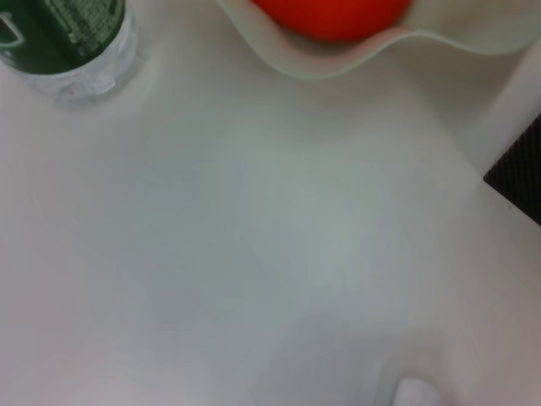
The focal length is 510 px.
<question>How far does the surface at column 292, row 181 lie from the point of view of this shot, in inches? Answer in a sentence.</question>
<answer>Seen from the camera, the surface at column 292, row 181 lies at a depth of 8.7 inches.</answer>
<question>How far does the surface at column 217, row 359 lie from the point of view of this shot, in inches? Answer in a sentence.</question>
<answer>Seen from the camera, the surface at column 217, row 359 lies at a depth of 7.9 inches.</answer>
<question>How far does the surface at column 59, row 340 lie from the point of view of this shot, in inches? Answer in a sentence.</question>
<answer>Seen from the camera, the surface at column 59, row 340 lies at a depth of 8.1 inches.</answer>
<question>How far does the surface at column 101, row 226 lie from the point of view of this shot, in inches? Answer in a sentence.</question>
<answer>Seen from the camera, the surface at column 101, row 226 lies at a depth of 8.7 inches.</answer>
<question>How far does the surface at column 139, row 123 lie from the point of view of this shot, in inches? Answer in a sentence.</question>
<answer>Seen from the camera, the surface at column 139, row 123 lies at a depth of 9.2 inches.</answer>
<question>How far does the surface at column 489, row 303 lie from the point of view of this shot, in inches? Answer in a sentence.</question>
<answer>Seen from the camera, the surface at column 489, row 303 lies at a depth of 7.9 inches.</answer>
